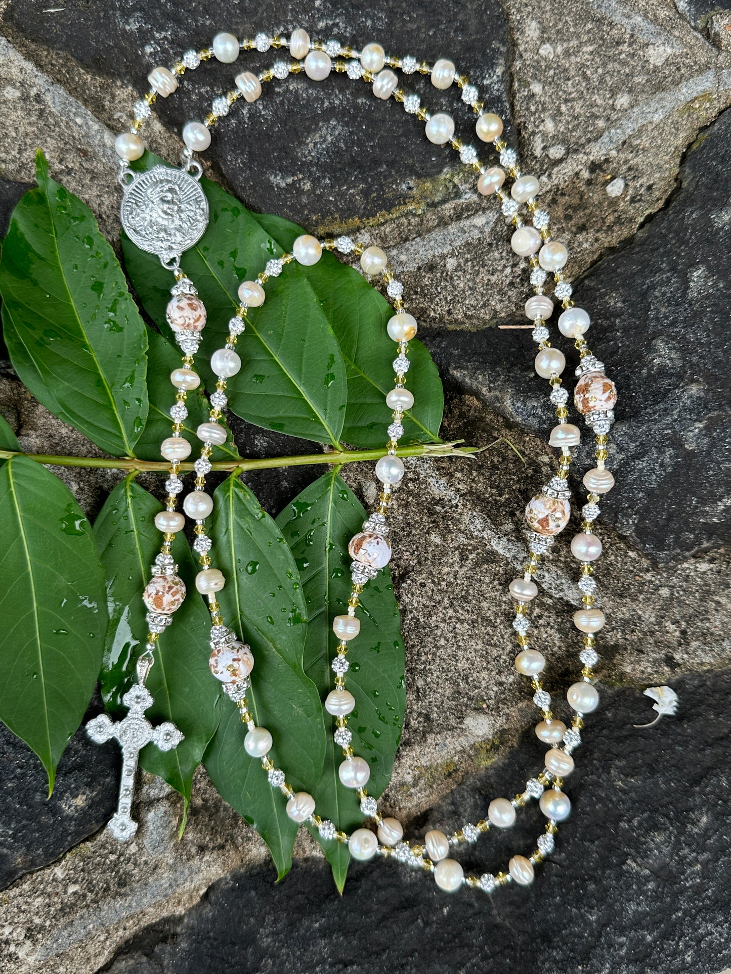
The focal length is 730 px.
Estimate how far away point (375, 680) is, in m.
0.223
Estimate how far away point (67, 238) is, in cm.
19.8
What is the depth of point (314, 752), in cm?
21.5
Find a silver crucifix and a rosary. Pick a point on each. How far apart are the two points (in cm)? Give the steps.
Silver crucifix: pixel (131, 750), depth ≈ 20.9 cm
Rosary: pixel (233, 660), depth ≈ 20.6 cm
Gap in the image plane ≈ 4.0 cm
Depth gap = 20.9 - 20.6 = 0.3 cm
Total distance = sqrt(gap in the image plane^2 + depth gap^2) = sqrt(4.0^2 + 0.3^2) = 4.0 cm
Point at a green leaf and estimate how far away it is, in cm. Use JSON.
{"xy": [368, 652], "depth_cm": 22.4}
